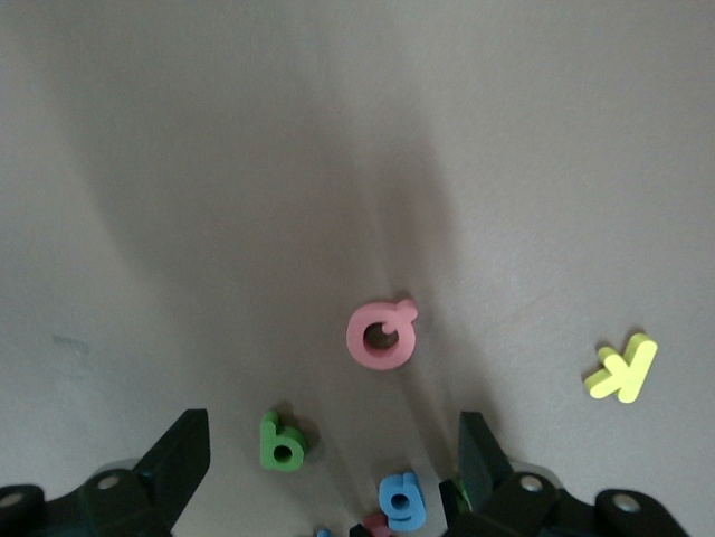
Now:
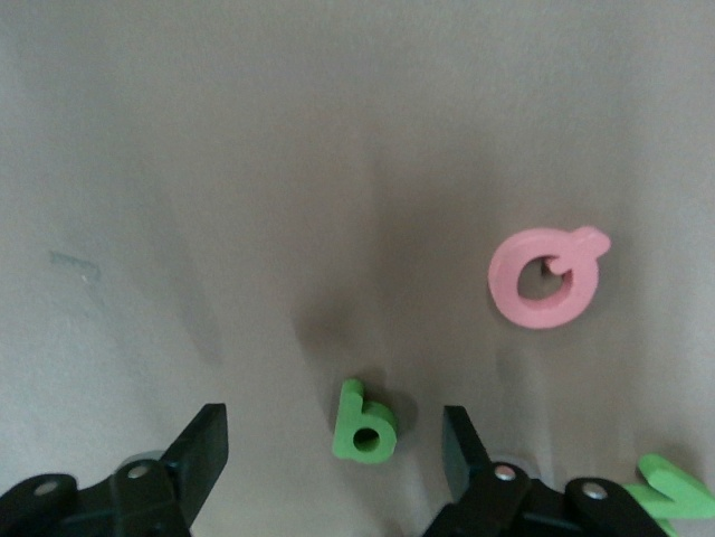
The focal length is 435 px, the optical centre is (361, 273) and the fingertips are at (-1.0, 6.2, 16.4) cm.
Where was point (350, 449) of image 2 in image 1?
[272, 462]
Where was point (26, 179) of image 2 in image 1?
[34, 288]
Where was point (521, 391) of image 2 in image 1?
[379, 414]
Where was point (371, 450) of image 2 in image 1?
[287, 461]
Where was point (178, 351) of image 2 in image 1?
[148, 399]
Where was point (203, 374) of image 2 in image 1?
[167, 413]
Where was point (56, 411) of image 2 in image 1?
[63, 448]
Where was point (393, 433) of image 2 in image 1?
[300, 448]
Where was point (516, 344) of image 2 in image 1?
[370, 381]
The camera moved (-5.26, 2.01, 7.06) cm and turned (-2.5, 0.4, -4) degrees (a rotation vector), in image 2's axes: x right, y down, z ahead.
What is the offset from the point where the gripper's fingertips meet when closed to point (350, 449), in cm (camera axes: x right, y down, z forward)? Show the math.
In image 1: (272, 462)
Lens distortion: small
With the camera's turn undone = (272, 462) rotated by (2.5, -0.4, 4) degrees = (258, 434)
Parallax in x = 258 - 350 = -92 px
Pixels from centre = 258 - 361 = -103 px
Depth = (focal length × move right - pixels from centre × move ahead) / parallax = (435 × (-5.26) - (-103) × 7.06) / (-92) = (-2288.1 - (-727.18)) / (-92) = -1560.92 / (-92) = 17.0 cm
Right of the camera = (x - centre x) × depth / focal length = (350 - 361) × 17.0 / 435 = -0.4 cm
Down from the camera = (y - centre y) × depth / focal length = (449 - 273) × 17.0 / 435 = 6.9 cm
Offset = (right, down, depth) - fingertips = (-0.4, 6.9, 17.0) - (-1.0, 6.2, 16.4) = (0.6, 0.7, 0.6) cm
Between the fingers? maybe
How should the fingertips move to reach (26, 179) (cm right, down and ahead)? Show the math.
In image 1: (34, 288)
Lens distortion: small
With the camera's turn undone = (34, 288) rotated by (2.5, -0.4, 4) degrees = (29, 246)
Parallax in y = 246 - 179 = 67 px
Pixels from centre = 246 - 273 = -27 px
Depth = (focal length × move down - pixels from centre × move ahead) / parallax = (435 × 2.01 - (-27) × 7.06) / 67 = (874.35 - (-190.62)) / 67 = 1064.97 / 67 = 15.9 cm
Right of the camera = (x - centre x) × depth / focal length = (26 - 361) × 15.9 / 435 = -12.2 cm
Down from the camera = (y - centre y) × depth / focal length = (179 - 273) × 15.9 / 435 = -3.4 cm
Offset = (right, down, depth) - fingertips = (-12.2, -3.4, 15.9) - (-1.0, 6.2, 16.4) = (-11.2, -9.6, -0.5) cm
Between the fingers? no
